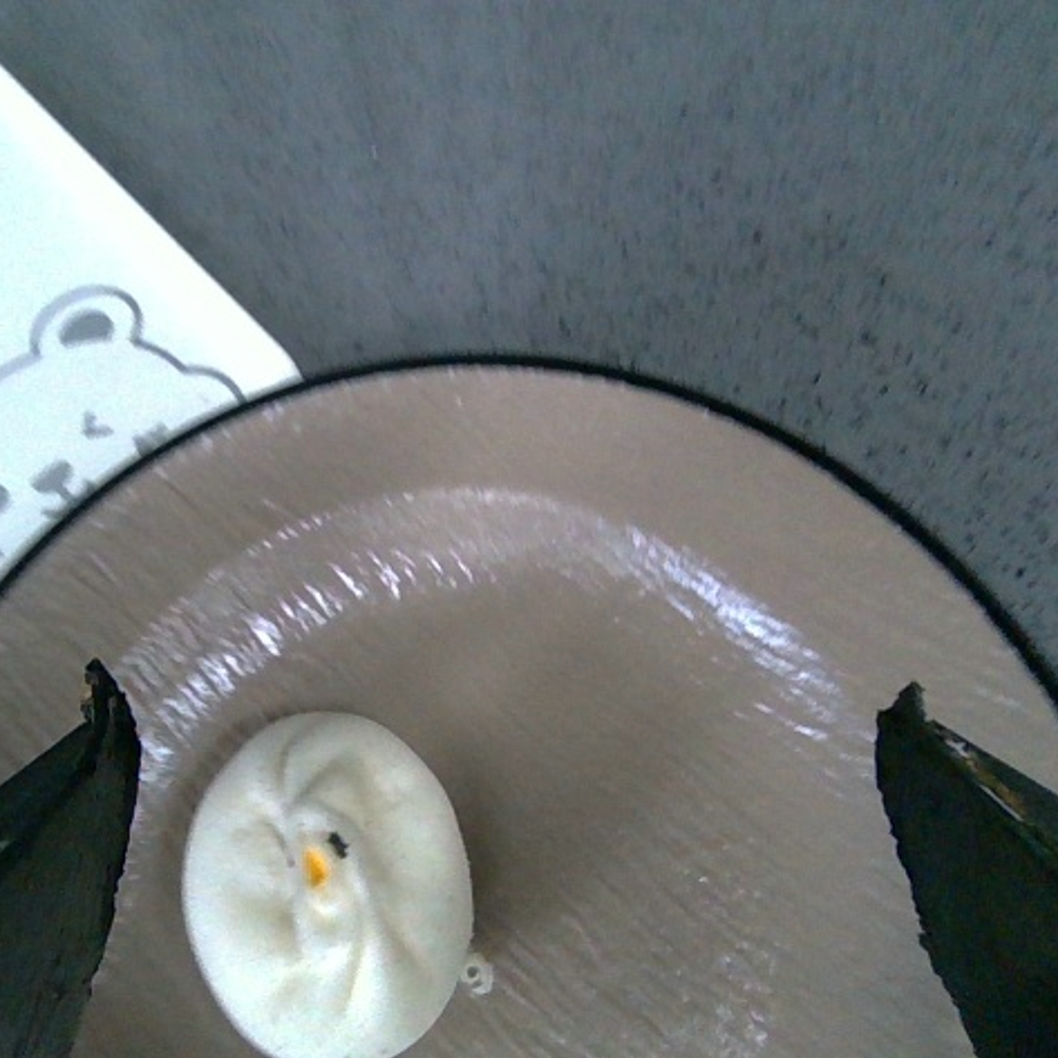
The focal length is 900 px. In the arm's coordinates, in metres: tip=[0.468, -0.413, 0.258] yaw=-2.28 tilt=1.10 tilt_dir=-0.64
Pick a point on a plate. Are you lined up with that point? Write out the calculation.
Plate: at (634, 620)
Where the gripper would land if lowered straight down: (512, 891)
Gap right in the picture ≈ 0.027 m
Gap up in the picture ≈ 0.051 m
Picture right, in the arm's axes = (cos(yaw), sin(yaw)) = (cos(-2.28), sin(-2.28)) = (-0.651, -0.759)
Picture up, in the arm's axes = (-sin(yaw), cos(yaw)) = (0.759, -0.651)
Move = gap right · picture right + gap up · picture up = 0.027 · (-0.651, -0.759) + 0.051 · (0.759, -0.651) = (0.021, -0.054) m
Target = tip + move = (0.468, -0.413) + (0.021, -0.054) = (0.489, -0.467) m
Distance to move = √(0.021² + (-0.054)²) = 0.058 m
Lined up (within 0.02 m)? 0.058 ≥ 0.02, so no
